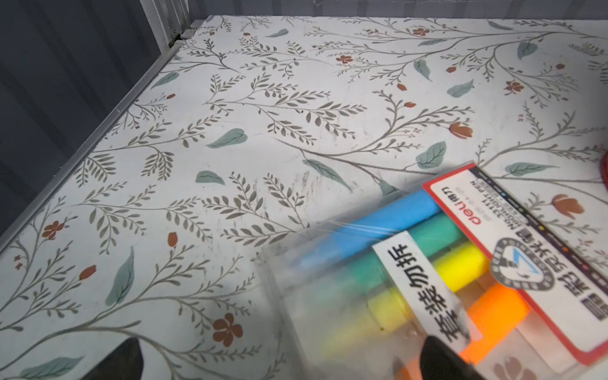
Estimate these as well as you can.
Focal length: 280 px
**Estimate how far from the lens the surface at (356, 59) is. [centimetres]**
28.3 centimetres.

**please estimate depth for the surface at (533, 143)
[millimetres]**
208 millimetres.

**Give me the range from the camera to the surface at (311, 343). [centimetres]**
12.0 centimetres.

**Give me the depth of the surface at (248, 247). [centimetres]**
16.5 centimetres.

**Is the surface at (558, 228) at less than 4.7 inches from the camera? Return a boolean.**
False

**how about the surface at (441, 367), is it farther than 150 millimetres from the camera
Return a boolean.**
False

